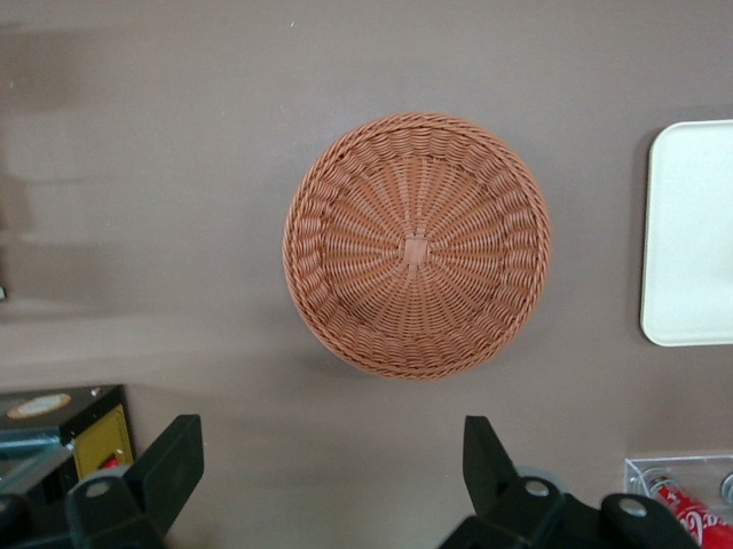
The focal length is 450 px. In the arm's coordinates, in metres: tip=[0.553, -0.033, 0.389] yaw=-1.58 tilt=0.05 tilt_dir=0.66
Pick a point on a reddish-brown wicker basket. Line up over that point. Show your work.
Reddish-brown wicker basket: at (417, 245)
Spot straight below the gripper: (367, 284)
Offset right in the picture ≈ 0.061 m
Offset up in the picture ≈ 0.046 m
Picture right, in the arm's axes = (cos(yaw), sin(yaw)) = (cos(-1.58), sin(-1.58)) = (-0.009, -1.000)
Picture up, in the arm's axes = (-sin(yaw), cos(yaw)) = (1.000, -0.009)
Move = offset right * picture right + offset up * picture up = 0.061 * (-0.009, -1.000) + 0.046 * (1.000, -0.009) = (0.045, -0.061) m
Goal = tip + move = (0.553, -0.033) + (0.045, -0.061) = (0.598, -0.094) m
Distance to move = sqrt(0.045^2 + (-0.061)^2) = 0.076 m
Lined up before moving (within 0.02 m)? 0.076 >= 0.02, so no
